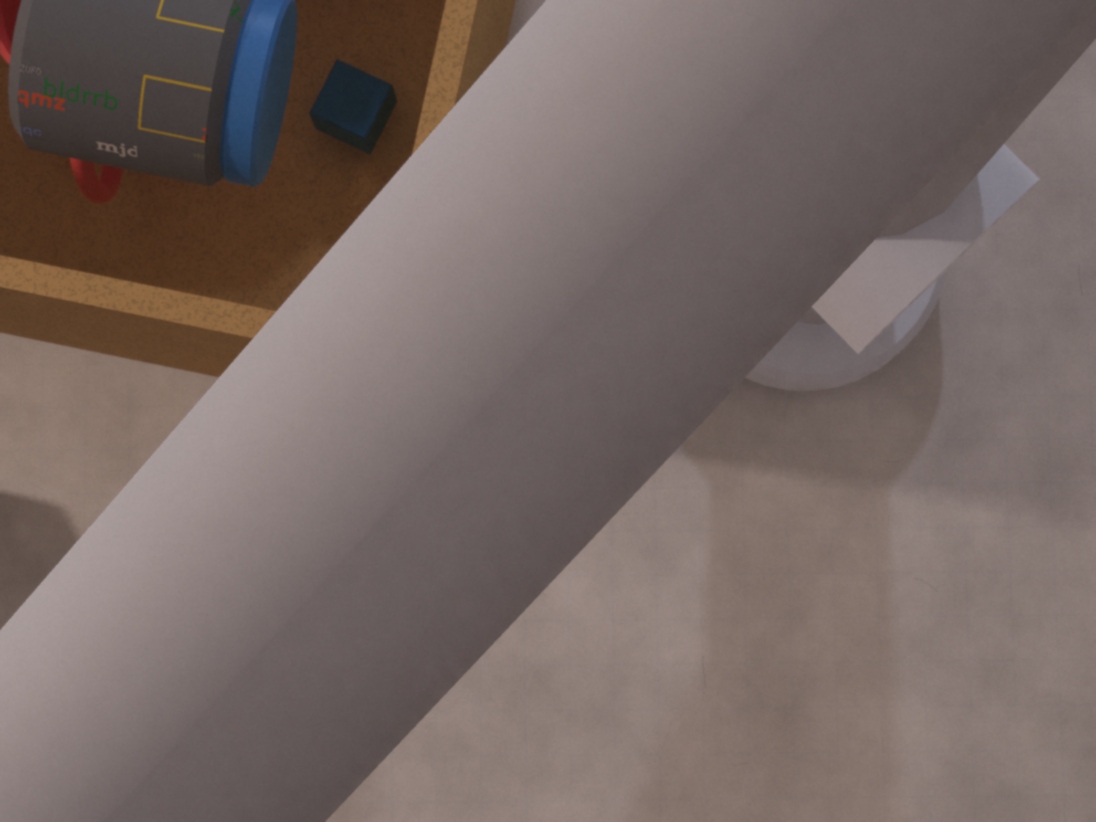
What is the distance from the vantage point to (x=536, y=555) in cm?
37.9

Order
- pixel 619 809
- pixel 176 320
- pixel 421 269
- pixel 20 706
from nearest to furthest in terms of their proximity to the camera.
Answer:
1. pixel 421 269
2. pixel 20 706
3. pixel 176 320
4. pixel 619 809

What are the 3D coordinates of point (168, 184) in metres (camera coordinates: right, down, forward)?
(-0.188, -0.112, 0.987)

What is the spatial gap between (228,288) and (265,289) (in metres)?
0.02

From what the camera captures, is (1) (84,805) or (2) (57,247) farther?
(2) (57,247)

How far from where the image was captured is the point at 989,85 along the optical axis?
0.36 m

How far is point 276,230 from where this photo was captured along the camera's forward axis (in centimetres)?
98.3

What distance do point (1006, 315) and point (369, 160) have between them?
323mm

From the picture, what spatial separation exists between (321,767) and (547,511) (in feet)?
0.23

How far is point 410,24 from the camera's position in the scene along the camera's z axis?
99.6 cm

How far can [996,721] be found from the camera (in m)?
0.95

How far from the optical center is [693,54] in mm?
344

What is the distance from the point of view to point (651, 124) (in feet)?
1.14

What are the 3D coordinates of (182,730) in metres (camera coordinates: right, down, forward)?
(-0.069, 0.060, 0.377)

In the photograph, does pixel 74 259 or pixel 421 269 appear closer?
pixel 421 269

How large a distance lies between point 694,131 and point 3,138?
71.4 cm

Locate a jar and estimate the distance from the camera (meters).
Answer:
[155,84], 0.793 meters

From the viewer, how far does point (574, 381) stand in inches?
14.14
